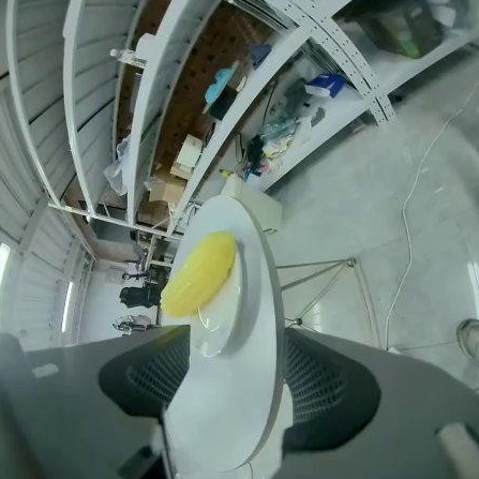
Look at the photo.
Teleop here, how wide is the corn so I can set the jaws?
Just about 42mm.
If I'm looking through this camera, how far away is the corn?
Around 144mm.
